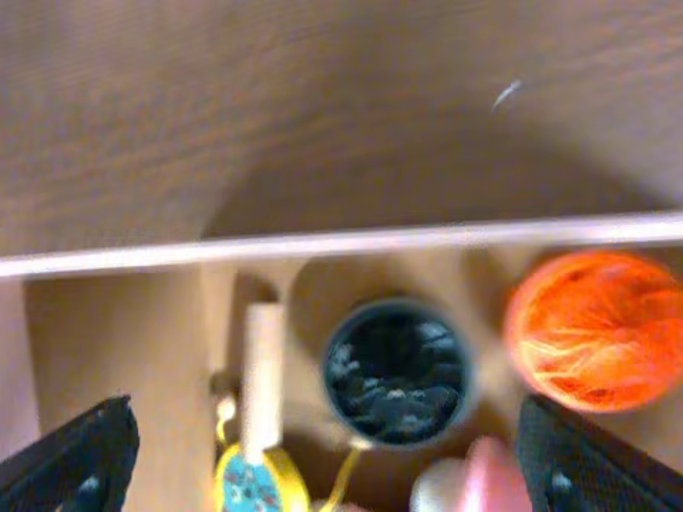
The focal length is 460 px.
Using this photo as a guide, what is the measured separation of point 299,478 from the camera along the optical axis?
181 millimetres

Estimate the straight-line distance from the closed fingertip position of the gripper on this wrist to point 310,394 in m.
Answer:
0.095

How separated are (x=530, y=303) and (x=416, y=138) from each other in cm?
7.2

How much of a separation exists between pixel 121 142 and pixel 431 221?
13.3 centimetres

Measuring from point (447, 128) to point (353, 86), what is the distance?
0.129 ft

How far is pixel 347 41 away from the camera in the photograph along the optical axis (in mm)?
177

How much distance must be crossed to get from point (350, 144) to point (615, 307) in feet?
0.351

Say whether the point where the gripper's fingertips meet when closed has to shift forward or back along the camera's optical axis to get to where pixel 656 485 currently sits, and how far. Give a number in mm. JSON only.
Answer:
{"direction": "back", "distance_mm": 36}

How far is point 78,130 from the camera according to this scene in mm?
195

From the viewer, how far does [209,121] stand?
18.6 centimetres

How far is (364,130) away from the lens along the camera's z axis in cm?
17.8

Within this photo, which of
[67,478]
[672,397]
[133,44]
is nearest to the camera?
[67,478]

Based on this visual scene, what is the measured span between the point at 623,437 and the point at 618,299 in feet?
0.201

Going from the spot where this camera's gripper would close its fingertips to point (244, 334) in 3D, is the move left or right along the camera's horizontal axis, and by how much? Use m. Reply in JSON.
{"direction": "left", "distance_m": 0.037}

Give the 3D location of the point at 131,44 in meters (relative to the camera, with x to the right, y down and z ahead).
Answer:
(-0.087, -0.088, 0.189)

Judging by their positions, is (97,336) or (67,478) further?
(97,336)

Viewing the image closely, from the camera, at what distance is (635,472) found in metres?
0.063

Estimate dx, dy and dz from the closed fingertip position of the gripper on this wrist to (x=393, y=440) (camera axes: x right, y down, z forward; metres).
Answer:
(0.023, 0.034, 0.076)

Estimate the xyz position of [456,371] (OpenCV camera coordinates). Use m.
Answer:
(0.041, 0.042, 0.168)

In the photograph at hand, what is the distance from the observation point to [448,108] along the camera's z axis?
0.567 feet

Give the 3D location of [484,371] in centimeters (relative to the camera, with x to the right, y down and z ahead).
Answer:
(5.4, 4.4, 17.7)

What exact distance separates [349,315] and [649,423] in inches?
4.59

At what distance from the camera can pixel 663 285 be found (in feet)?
0.477

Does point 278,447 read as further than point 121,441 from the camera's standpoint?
Yes

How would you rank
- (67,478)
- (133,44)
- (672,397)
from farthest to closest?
(133,44) > (672,397) > (67,478)

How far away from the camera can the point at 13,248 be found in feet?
0.667

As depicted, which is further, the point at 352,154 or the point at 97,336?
the point at 97,336
